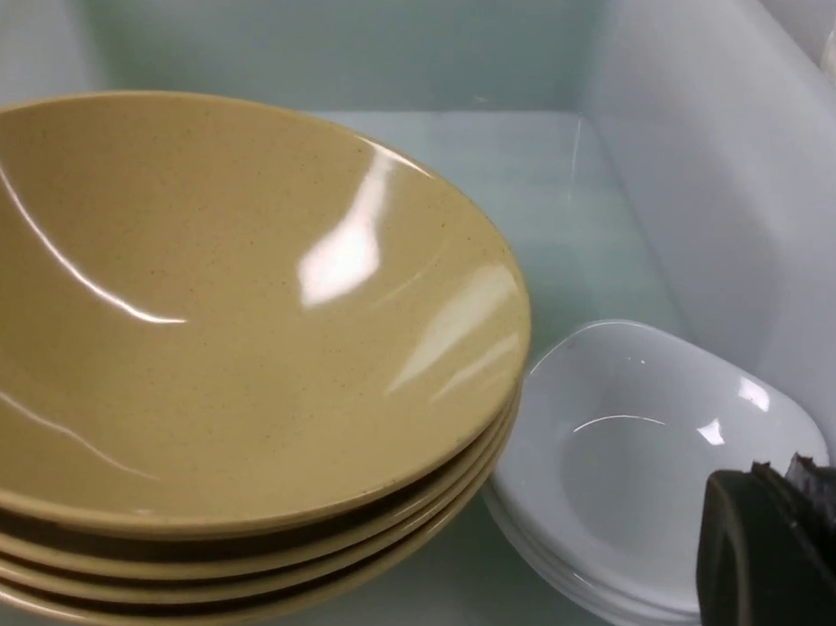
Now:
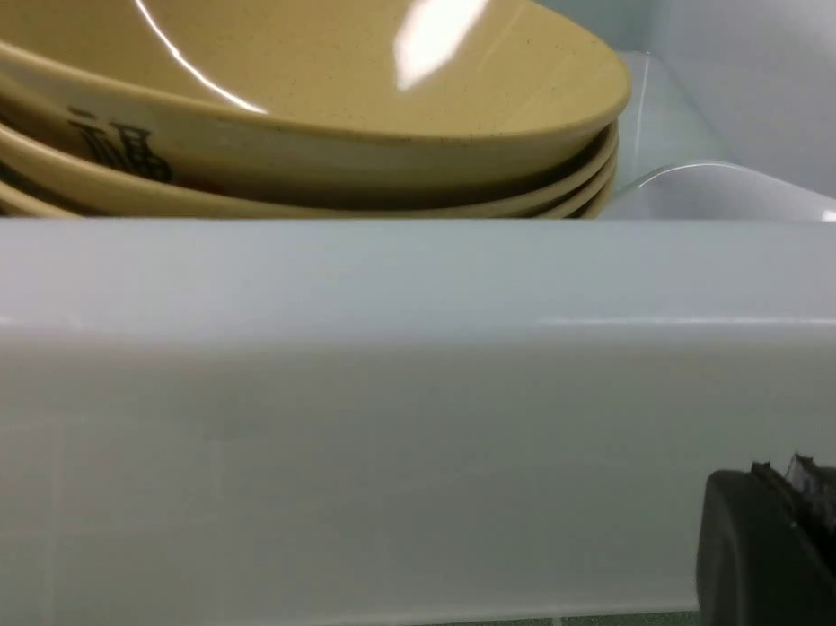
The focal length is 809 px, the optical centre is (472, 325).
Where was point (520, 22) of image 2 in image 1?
[435, 211]
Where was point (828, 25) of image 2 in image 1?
[737, 159]
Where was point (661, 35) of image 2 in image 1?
[594, 98]
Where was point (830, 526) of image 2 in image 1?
on the gripper
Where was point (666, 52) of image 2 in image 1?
[598, 117]
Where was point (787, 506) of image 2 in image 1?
on the gripper
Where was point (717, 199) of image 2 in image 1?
[623, 356]
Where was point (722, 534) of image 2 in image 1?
on the gripper
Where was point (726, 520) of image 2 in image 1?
on the gripper
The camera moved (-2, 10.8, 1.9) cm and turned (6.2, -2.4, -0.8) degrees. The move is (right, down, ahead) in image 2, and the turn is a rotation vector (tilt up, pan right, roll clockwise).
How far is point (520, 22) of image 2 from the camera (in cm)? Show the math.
In image 1: (435, 211)
Lens distortion: small
Without the rotation = (435, 211) rotated by (-6.2, 2.4, 0.8) degrees = (470, 299)
Parallax in y = 299 - 22 = 277 px
Pixels from centre = 299 - 325 = -26 px
Depth = (focal length · move down - pixels from centre · move ahead) / parallax = (809 · 10.8 - (-26) · 1.9) / 277 = (8737.2 - (-49.4)) / 277 = 8786.6 / 277 = 31.7 cm
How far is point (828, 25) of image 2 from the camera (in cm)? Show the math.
In image 1: (737, 159)
Lens distortion: small
Without the rotation = (737, 159) rotated by (-6.2, 2.4, 0.8) degrees = (772, 251)
Parallax in y = 251 - 25 = 226 px
Pixels from centre = 251 - 325 = -74 px
Depth = (focal length · move down - pixels from centre · move ahead) / parallax = (809 · 10.8 - (-74) · 1.9) / 226 = (8737.2 - (-140.6)) / 226 = 8877.8 / 226 = 39.3 cm
